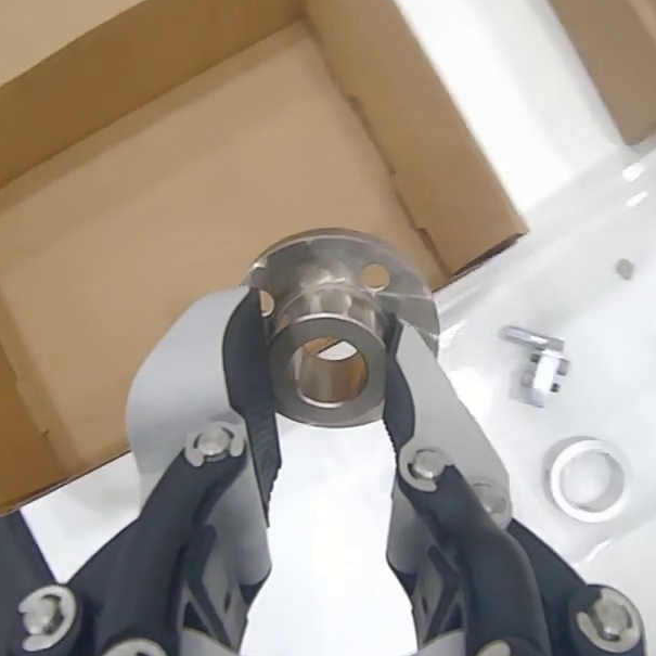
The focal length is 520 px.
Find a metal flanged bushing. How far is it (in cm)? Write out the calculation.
Pixel: (332, 290)
Opposite edges: (324, 231), (372, 419)
Apparent span = √((372 − 324)² + (419 − 231)²) = 194 px
Physical span ≈ 5.2 cm
Depth = focal length × physical span ÷ apparent span = 520 × 5.2 ÷ 194 = 13.9 cm
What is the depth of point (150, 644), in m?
0.06
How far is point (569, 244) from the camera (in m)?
0.33
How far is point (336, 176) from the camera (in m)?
0.33
